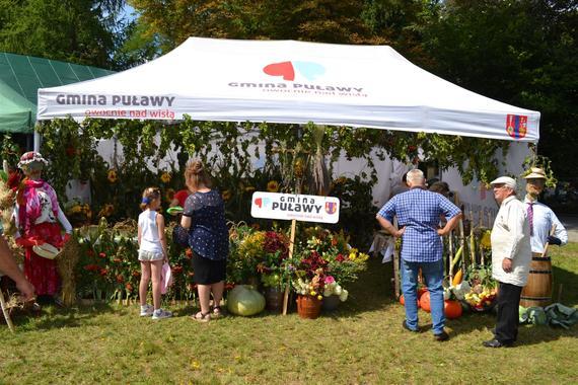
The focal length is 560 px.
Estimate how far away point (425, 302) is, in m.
6.016
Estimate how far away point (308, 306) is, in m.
5.684
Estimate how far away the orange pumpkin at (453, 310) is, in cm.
584.4
